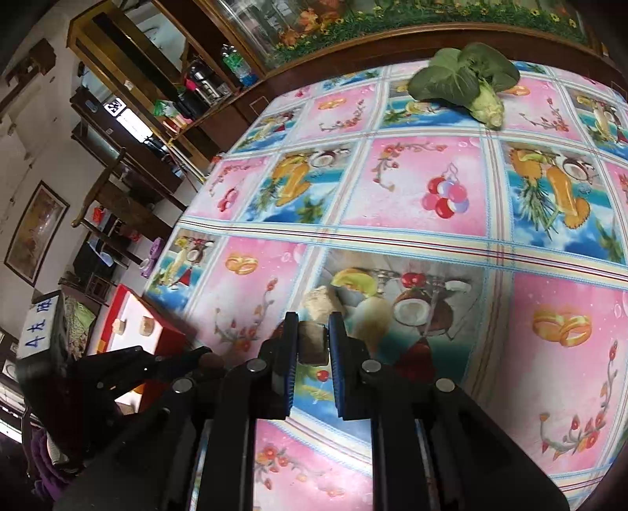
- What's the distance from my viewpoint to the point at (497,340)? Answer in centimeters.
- Somewhere near 10.7 centimeters.
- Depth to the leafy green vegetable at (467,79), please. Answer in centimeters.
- Its depth is about 15.7 centimeters.
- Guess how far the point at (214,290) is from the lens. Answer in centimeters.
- Somewhere near 25.7 centimeters.
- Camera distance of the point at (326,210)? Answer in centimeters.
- I'd estimate 23.0 centimeters.
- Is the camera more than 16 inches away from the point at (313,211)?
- No
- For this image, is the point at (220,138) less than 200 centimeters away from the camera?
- Yes
